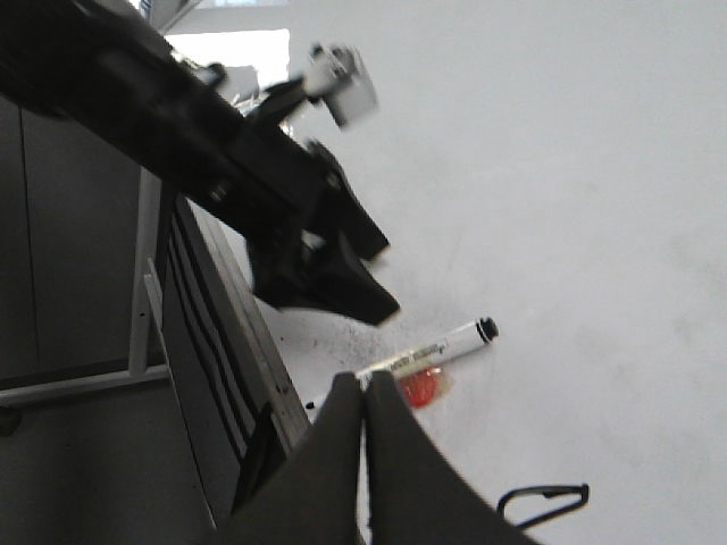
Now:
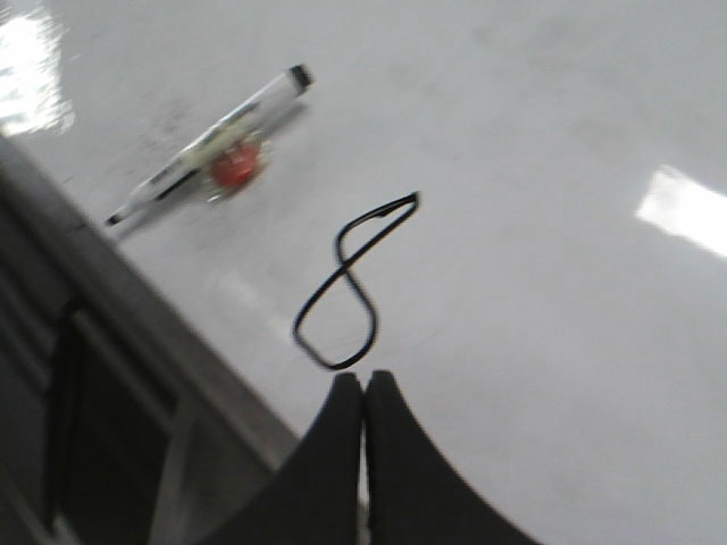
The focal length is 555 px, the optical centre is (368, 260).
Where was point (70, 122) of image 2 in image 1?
hidden
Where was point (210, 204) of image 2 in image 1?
hidden
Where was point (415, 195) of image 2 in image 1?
[585, 487]
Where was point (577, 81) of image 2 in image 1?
out of view
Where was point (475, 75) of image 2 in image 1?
[671, 374]
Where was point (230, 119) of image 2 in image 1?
[418, 354]
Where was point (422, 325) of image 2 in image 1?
out of view
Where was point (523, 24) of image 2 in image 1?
out of view
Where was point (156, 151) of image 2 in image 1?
[352, 343]
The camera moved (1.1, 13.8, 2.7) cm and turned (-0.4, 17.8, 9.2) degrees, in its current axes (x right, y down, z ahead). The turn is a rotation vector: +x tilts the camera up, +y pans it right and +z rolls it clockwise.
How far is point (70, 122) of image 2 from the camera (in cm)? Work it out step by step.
Match in image 1: hidden, so can't triangulate
Depth ≈ 39.0 cm
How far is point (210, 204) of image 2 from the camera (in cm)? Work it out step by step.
Match in image 1: hidden, so can't triangulate
Depth ≈ 32.4 cm
